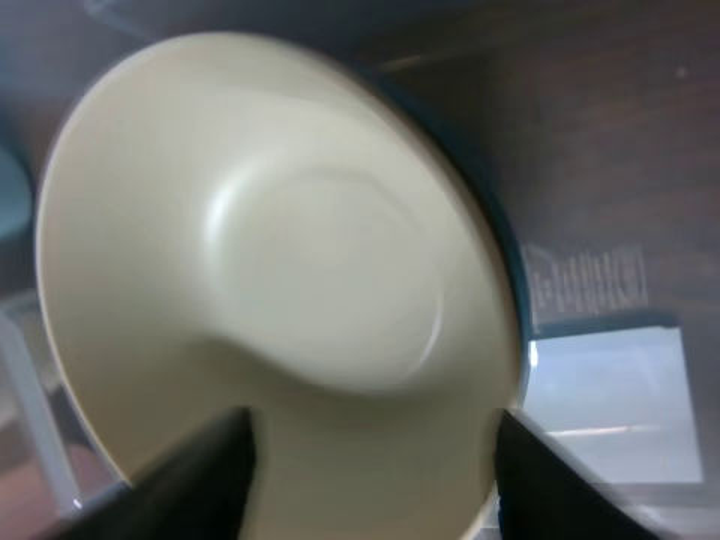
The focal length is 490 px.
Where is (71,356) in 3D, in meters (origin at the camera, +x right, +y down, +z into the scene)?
(-0.115, 0.035, 0.195)

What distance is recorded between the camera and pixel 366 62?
0.684 feet

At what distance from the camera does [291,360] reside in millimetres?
240

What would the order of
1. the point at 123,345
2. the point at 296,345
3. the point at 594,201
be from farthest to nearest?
1. the point at 296,345
2. the point at 123,345
3. the point at 594,201

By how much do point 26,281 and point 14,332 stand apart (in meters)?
0.036

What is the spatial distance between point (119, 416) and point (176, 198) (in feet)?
0.316

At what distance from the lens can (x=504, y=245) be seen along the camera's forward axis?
0.681ft

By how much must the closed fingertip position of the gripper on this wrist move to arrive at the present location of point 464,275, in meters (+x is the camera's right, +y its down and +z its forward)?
(0.042, -0.032, 0.106)

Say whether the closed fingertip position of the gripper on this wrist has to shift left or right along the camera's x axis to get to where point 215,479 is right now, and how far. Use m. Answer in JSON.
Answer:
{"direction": "left", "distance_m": 0.022}

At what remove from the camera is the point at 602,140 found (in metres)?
0.183

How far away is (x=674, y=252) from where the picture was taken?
0.188 metres

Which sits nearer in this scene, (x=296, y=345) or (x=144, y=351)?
(x=144, y=351)

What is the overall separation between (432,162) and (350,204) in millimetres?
92

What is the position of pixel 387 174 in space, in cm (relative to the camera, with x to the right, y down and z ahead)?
(1.2, -4.0, 20.4)

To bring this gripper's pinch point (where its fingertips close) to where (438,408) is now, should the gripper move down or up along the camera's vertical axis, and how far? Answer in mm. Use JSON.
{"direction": "down", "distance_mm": 22}

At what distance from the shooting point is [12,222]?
0.279 meters

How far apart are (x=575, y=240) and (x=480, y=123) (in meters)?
0.062

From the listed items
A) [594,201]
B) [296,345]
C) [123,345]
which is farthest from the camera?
[296,345]

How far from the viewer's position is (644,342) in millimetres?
200

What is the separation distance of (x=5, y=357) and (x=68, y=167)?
0.192 m

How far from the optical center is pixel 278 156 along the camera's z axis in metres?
0.215

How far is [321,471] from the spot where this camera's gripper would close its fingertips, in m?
0.123

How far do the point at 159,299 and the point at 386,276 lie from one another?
0.105 meters

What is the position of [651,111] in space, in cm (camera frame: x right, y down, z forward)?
(10.7, -5.8, 17.5)

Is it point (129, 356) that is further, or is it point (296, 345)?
point (296, 345)

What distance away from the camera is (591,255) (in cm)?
19.8
